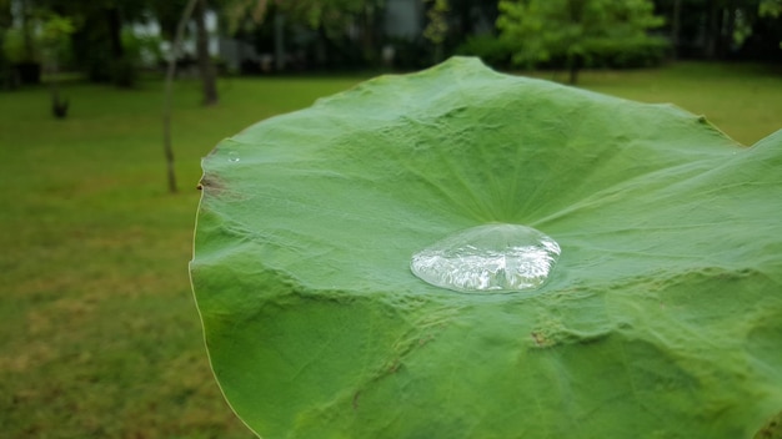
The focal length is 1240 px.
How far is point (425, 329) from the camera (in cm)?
48.9
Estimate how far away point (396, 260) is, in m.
0.50
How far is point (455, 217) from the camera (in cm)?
51.5
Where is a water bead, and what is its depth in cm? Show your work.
Position in the image: (489, 260)
Endpoints: (410, 266), (559, 255)
Size in pixels = √((559 − 410)² + (266 − 255)²) = 149 px
Physical size ≈ 6.0 cm
Depth = focal length × physical size ÷ size in pixels = 1240 × 6.0 ÷ 149 = 49.9 cm
